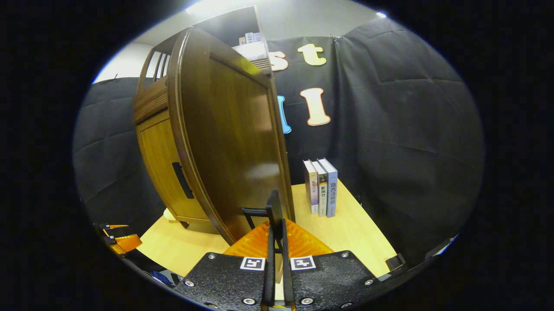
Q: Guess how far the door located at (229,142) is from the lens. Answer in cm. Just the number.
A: 13.6
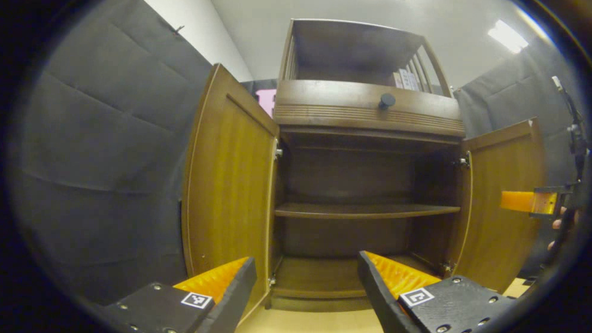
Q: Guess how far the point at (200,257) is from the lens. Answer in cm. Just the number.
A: 12.9
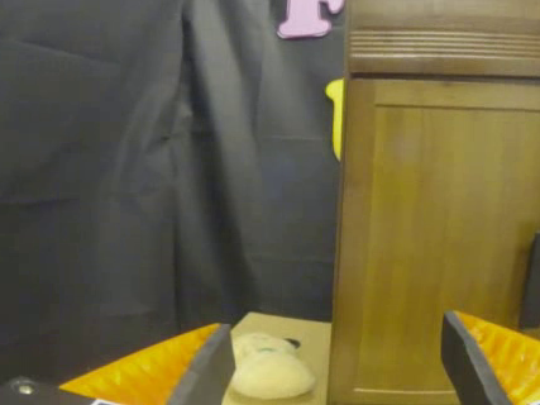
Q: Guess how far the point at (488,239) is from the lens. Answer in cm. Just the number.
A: 36.5
